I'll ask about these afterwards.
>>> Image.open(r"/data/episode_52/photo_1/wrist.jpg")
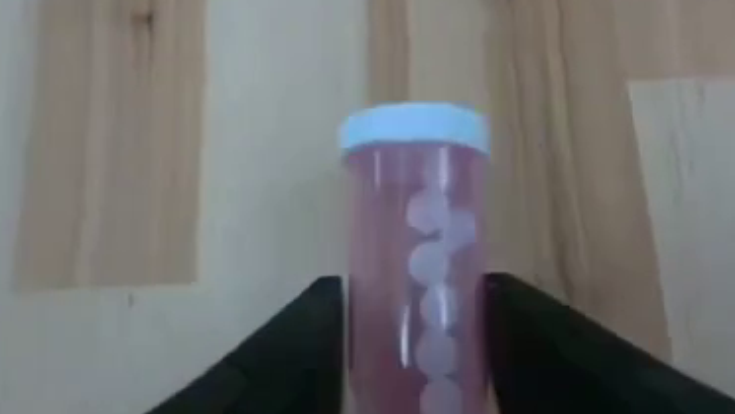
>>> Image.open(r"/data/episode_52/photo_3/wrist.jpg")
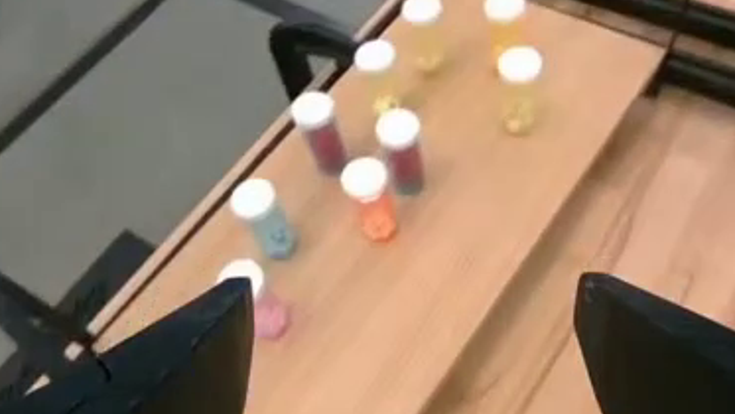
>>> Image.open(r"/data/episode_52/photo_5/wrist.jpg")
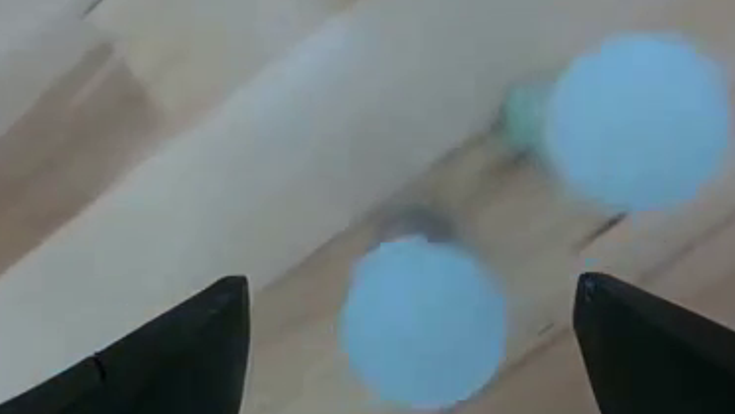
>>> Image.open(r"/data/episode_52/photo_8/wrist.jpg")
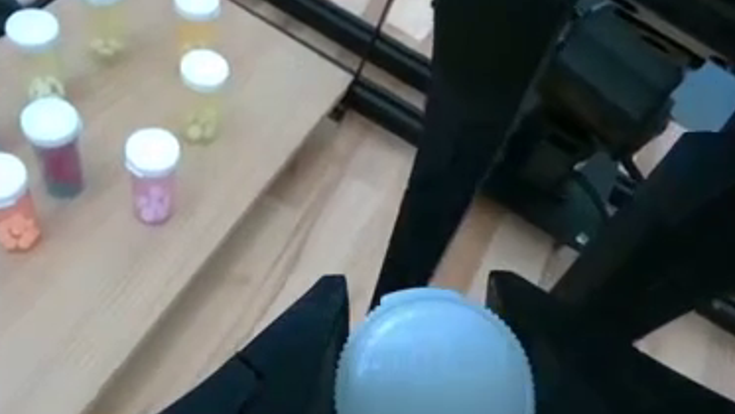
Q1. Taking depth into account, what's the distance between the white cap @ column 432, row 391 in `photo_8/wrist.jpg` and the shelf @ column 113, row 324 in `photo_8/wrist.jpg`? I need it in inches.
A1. about 11.6 inches

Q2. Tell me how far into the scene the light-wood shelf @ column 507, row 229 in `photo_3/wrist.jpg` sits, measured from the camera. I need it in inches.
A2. about 16.0 inches

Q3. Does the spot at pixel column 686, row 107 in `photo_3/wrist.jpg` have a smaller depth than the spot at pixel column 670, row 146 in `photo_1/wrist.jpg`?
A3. no

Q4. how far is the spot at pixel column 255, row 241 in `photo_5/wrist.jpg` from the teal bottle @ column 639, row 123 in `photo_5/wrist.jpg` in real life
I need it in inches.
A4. about 3.9 inches

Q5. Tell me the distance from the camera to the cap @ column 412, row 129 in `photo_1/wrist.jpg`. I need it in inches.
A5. about 3.9 inches

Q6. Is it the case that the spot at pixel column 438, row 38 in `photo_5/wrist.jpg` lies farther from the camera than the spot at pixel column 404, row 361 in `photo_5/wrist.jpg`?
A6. yes

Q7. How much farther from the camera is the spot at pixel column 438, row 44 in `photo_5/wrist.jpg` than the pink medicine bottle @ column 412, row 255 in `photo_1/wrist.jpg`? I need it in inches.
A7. 2.2 inches

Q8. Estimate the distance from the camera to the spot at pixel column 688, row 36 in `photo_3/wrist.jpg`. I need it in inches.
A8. about 20.3 inches

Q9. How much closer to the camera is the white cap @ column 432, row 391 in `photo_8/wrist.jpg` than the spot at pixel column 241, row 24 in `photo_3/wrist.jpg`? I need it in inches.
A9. 70.4 inches

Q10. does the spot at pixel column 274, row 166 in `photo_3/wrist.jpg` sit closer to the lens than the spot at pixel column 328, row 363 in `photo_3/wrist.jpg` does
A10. no

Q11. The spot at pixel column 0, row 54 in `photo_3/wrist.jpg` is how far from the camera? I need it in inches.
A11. about 78.8 inches

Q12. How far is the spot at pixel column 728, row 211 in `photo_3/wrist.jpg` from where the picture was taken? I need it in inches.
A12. about 17.2 inches

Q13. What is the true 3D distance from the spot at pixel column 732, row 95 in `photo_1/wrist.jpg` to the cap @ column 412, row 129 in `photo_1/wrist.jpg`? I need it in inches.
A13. about 2.8 inches

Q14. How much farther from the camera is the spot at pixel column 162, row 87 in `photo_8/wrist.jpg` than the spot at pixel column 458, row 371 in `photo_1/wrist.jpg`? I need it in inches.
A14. 12.6 inches

